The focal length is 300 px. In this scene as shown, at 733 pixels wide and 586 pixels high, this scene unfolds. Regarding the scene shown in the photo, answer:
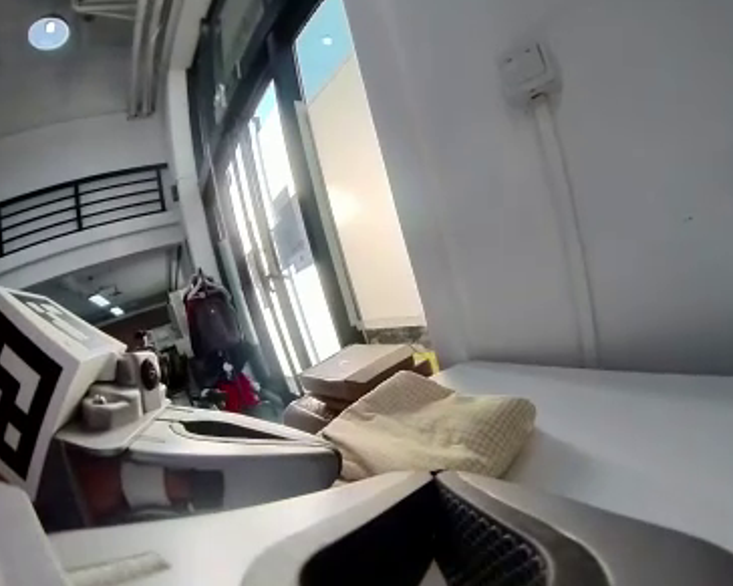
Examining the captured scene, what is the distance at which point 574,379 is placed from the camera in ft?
1.250

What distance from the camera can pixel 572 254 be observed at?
0.425 m

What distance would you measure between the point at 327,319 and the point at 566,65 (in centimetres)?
162.3

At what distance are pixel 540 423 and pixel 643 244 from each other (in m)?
0.307

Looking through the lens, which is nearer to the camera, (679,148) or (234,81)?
(679,148)

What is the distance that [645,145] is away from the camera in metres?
0.299

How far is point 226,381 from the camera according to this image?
9.660 ft

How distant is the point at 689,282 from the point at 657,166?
17.5cm

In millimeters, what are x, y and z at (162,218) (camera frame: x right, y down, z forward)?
(-2963, -1094, 4179)

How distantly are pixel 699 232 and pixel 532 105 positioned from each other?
13.10 inches

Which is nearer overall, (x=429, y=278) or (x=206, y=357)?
(x=429, y=278)

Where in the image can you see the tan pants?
(435, 419)

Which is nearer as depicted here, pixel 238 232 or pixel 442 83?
pixel 442 83

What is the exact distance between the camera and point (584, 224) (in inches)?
15.77

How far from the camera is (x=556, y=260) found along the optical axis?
450 millimetres

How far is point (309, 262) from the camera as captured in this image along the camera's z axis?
1846 mm

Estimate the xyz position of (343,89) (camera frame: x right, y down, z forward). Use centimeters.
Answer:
(-14.1, -94.9, 133.5)

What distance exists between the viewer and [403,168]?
2.210 ft
